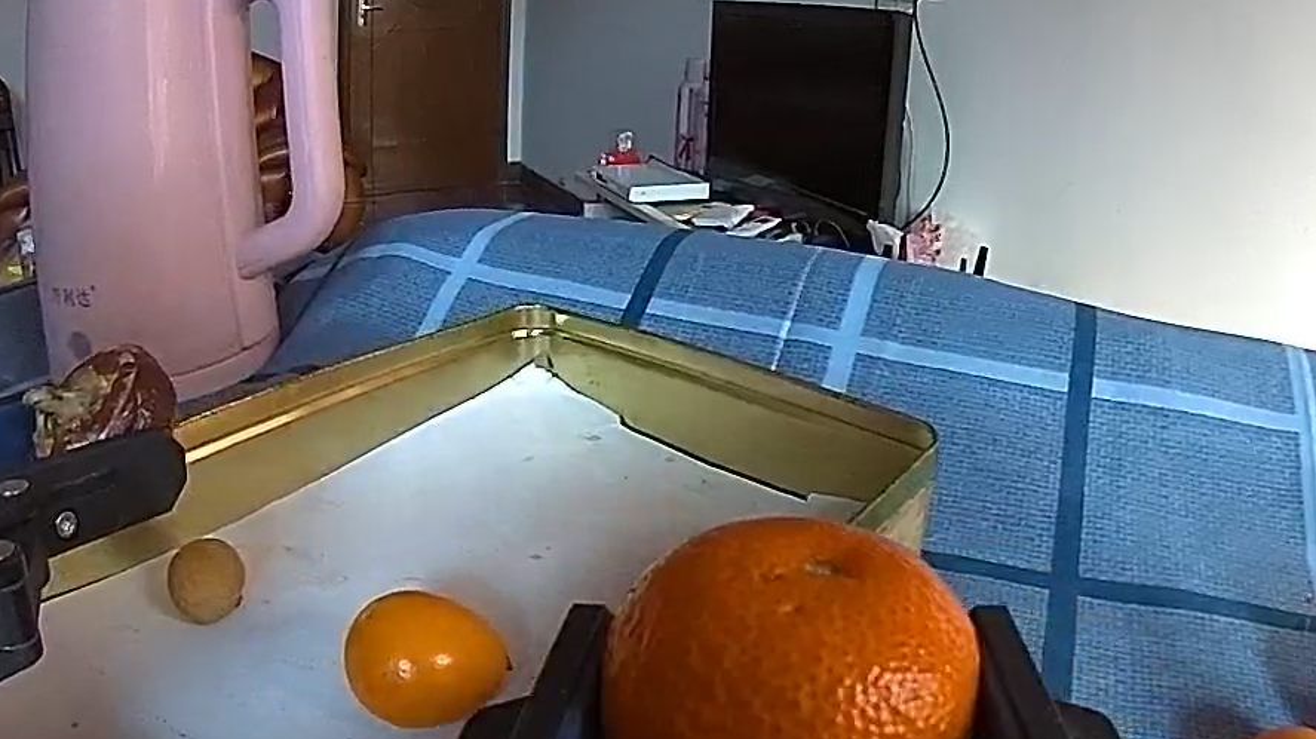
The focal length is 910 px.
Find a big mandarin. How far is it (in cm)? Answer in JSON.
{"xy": [791, 672], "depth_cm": 9.2}
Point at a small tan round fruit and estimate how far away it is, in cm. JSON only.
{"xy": [206, 573], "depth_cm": 22.7}
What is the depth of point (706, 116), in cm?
249.4
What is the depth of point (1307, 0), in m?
1.095
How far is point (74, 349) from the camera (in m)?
0.347
